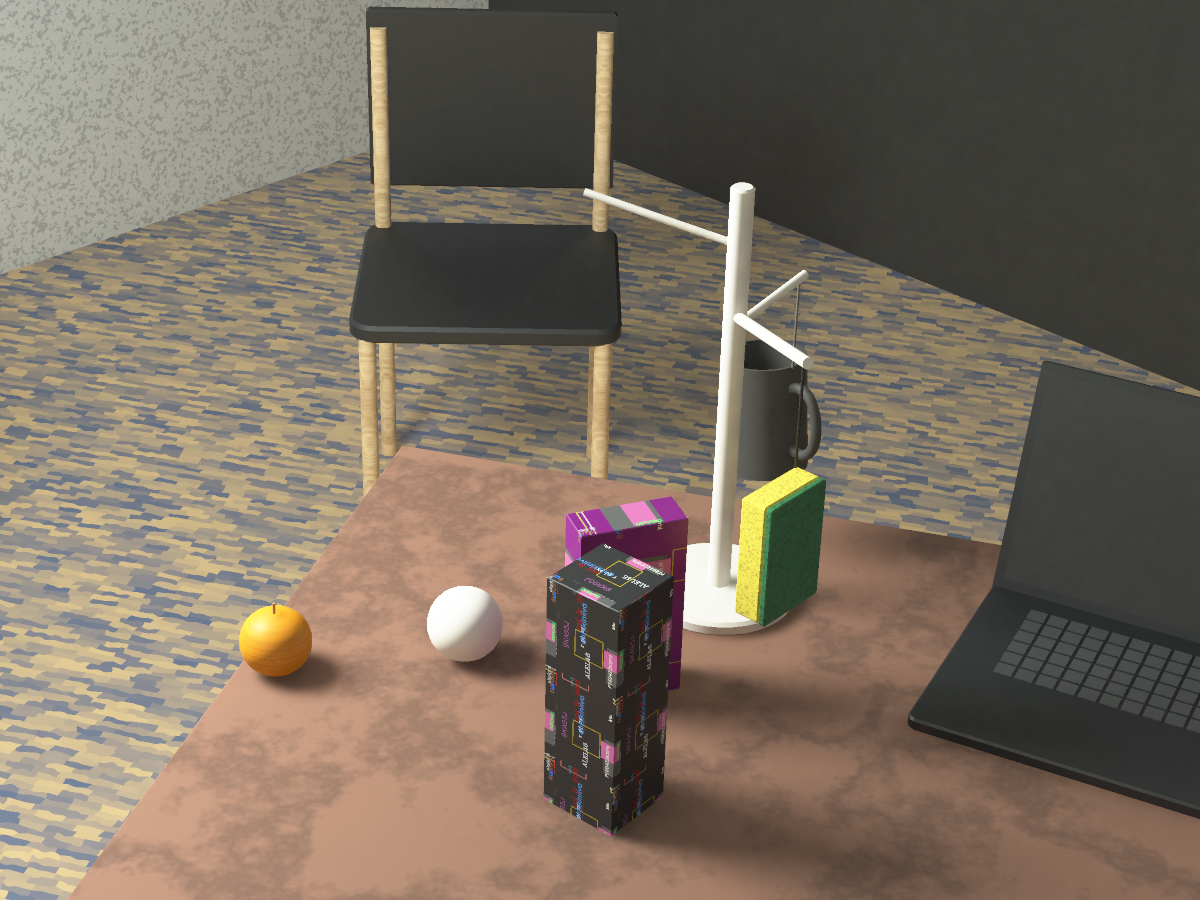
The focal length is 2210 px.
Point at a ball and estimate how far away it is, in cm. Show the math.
Location: (464, 623)
Opposite edges: (427, 624), (502, 624)
Apparent size = 502 - 427 = 75 px
True size: about 6.5 cm
Distance from the camera = focal length * true size / apparent size = 2210 * 6.5 / 75 = 191.5 cm
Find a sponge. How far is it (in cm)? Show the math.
Location: (780, 545)
Opposite edges: (773, 620), (785, 473)
Apparent size = sqrt((785 - 773)^2 + (620 - 473)^2) = 147 px
True size: about 12.3 cm
Distance from the camera = focal length * true size / apparent size = 2210 * 12.3 / 147 = 184.9 cm
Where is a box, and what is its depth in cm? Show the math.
Location: (606, 687)
Opposite edges: (598, 829), (612, 548)
Apparent size = sqrt((612 - 598)^2 + (829 - 548)^2) = 281 px
True size: about 23.0 cm
Distance from the camera = focal length * true size / apparent size = 2210 * 23.0 / 281 = 180.9 cm
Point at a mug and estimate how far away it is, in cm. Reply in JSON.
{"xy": [774, 414], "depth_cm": 202.4}
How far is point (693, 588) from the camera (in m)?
2.038
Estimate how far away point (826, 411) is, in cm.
427.5
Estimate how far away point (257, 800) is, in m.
1.779
